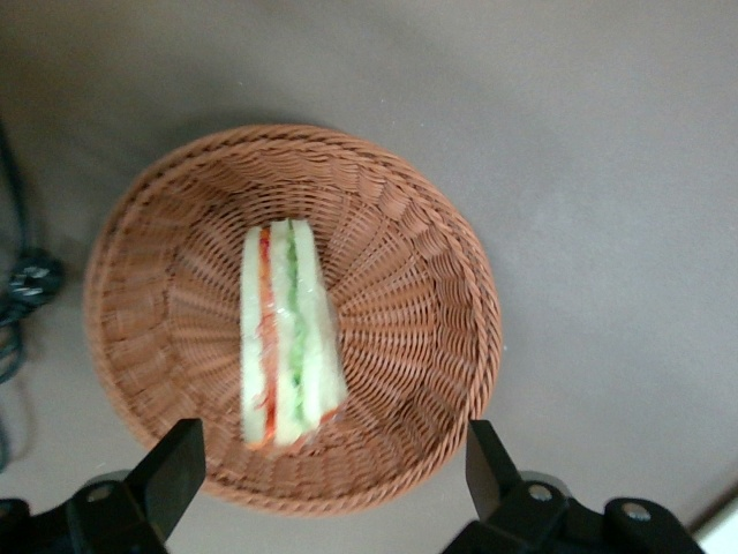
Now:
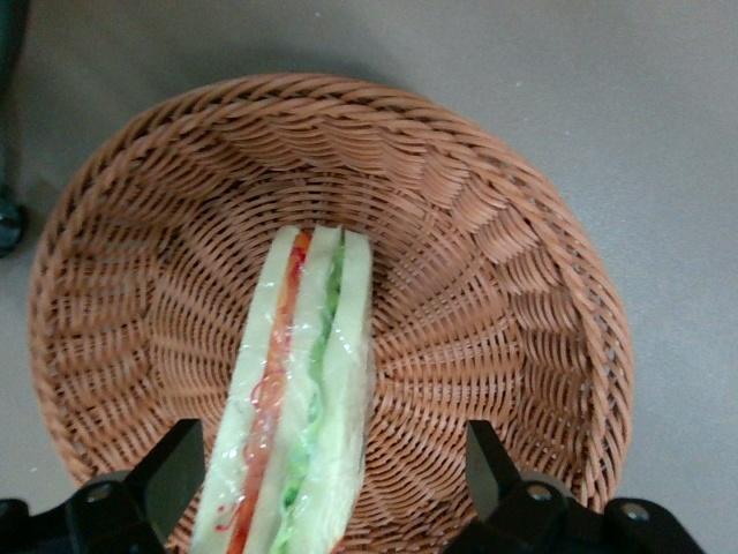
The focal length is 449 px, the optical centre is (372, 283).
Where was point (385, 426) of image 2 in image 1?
[352, 351]
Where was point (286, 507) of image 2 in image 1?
[295, 385]
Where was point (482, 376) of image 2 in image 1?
[408, 300]
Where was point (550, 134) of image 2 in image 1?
[411, 128]
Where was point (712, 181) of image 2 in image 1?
[518, 136]
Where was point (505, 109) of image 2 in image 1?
[378, 118]
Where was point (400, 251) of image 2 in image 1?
[332, 227]
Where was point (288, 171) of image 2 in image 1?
[245, 191]
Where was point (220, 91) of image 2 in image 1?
[190, 149]
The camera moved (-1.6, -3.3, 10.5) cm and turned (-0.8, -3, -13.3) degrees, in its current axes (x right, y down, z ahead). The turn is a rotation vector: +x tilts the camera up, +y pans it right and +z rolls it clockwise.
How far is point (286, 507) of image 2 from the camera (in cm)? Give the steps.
Match in image 1: (295, 385)
Lens distortion: small
Corrected for the turn = (295, 385) rotated by (0.8, 3, 13.3) degrees = (299, 360)
Shift in y = 360 - 507 = -147 px
Pixels from centre = 360 - 283 = 77 px
Depth = (focal length * move down - pixels from centre * move ahead) / shift = (449 * (-3.3) - 77 * 10.5) / (-147) = (-1481.7 - 808.5) / (-147) = -2290.2 / (-147) = 15.6 cm
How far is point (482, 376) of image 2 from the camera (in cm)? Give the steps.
Match in image 1: (408, 300)
Lens distortion: small
Corrected for the turn = (408, 300) rotated by (0.8, 3, 13.3) degrees = (427, 304)
Shift in y = 304 - 376 = -72 px
Pixels from centre = 304 - 283 = 21 px
Depth = (focal length * move down - pixels from centre * move ahead) / shift = (449 * (-3.3) - 21 * 10.5) / (-72) = (-1481.7 - 220.5) / (-72) = -1702.2 / (-72) = 23.6 cm
